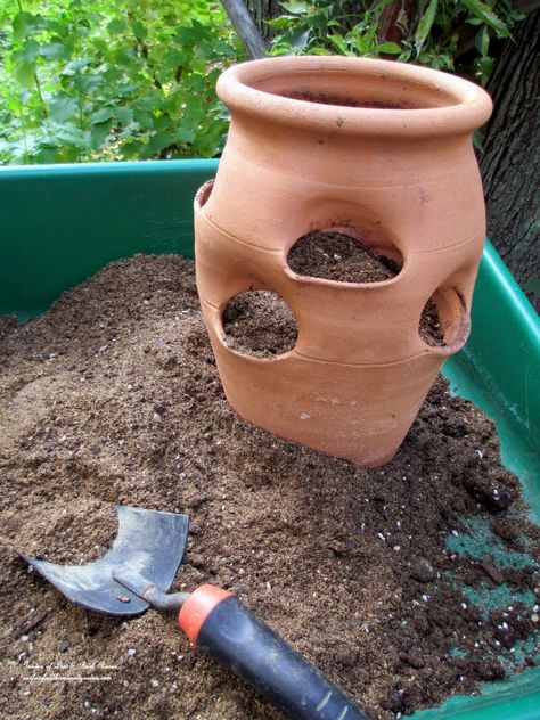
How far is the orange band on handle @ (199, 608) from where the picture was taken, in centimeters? 71.8 centimeters
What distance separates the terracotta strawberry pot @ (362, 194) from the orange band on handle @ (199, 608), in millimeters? 314 millimeters
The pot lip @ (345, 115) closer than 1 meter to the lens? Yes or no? yes
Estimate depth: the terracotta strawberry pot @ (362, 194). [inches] 29.0 inches
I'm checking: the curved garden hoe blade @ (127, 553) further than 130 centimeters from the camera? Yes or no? no
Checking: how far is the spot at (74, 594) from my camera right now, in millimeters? 771 millimeters
